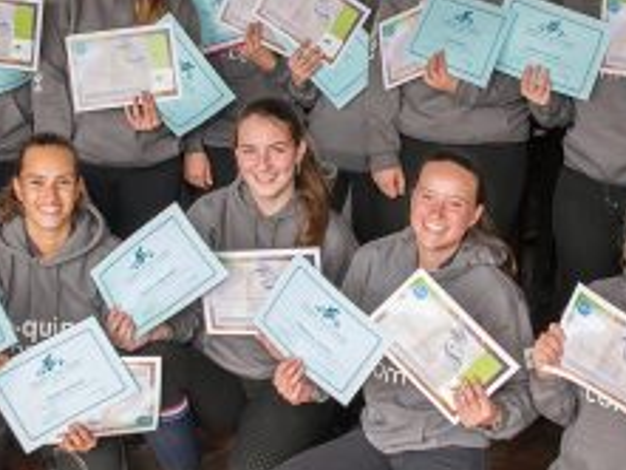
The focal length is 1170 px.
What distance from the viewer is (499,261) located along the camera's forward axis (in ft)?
9.46

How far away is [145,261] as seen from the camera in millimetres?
3069

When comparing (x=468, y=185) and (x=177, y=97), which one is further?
(x=177, y=97)

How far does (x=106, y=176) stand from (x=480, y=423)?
148cm

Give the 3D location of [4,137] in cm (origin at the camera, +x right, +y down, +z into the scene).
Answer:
(-88, -28, 352)

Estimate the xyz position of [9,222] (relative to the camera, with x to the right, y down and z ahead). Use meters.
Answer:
(-0.78, -0.03, 3.17)

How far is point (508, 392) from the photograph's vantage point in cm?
277

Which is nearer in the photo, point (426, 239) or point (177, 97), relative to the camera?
point (426, 239)

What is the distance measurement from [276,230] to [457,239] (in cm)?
63

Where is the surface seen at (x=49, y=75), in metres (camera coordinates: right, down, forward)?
(-0.75, -0.46, 3.50)

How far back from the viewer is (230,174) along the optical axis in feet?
13.0

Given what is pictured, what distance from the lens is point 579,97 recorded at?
306cm

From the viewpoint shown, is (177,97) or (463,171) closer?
(463,171)

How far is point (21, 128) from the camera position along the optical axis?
3.53 meters

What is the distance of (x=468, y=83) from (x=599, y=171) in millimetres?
441

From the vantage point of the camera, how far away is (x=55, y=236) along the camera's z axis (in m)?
3.14

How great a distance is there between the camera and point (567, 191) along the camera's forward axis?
10.4 ft

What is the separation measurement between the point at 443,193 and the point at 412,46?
0.59 meters

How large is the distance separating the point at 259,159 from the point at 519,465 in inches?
50.2

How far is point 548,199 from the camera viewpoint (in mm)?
4846

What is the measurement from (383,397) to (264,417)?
47cm
